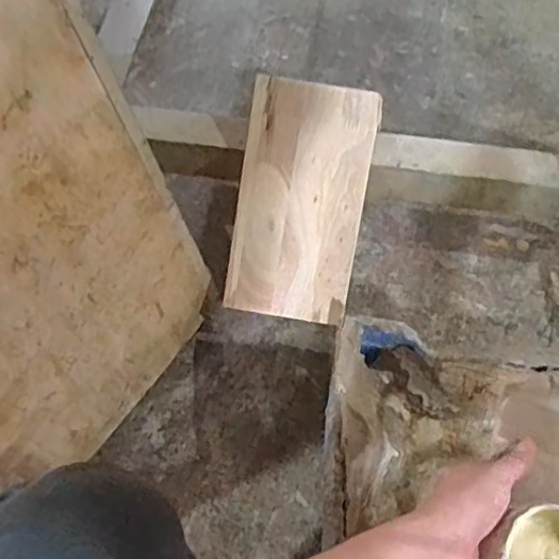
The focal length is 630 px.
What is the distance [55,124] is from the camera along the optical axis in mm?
448

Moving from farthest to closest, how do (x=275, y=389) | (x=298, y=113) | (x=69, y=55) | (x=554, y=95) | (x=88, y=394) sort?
(x=554, y=95) > (x=275, y=389) > (x=298, y=113) > (x=88, y=394) > (x=69, y=55)

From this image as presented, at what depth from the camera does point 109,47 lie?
2.557 ft

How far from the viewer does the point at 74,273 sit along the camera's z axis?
0.520 m

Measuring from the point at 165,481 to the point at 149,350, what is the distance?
153 millimetres

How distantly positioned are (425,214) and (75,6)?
553mm

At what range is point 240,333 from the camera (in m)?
0.782

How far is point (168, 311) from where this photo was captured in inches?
26.07

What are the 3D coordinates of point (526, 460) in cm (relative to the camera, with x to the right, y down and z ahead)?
(17.6, 12.9, 42.6)

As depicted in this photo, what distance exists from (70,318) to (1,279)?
8.7 cm

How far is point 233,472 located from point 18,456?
0.230m

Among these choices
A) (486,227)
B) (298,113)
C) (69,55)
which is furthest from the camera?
(486,227)

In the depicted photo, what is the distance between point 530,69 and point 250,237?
1.909ft

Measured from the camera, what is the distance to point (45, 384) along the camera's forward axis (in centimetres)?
54.7

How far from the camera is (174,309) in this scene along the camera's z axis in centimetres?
66.9

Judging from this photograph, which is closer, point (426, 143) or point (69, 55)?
point (69, 55)

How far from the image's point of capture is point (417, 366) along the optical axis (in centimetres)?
67.8

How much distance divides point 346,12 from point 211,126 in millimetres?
479

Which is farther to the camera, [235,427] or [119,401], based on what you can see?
[235,427]

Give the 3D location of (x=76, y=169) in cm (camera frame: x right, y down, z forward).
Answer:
(-14.3, -7.5, 47.8)

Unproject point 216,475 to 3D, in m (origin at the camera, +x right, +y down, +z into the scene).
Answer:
(-0.070, 0.218, 0.691)

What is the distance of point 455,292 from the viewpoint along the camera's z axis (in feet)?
2.611

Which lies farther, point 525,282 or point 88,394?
point 525,282
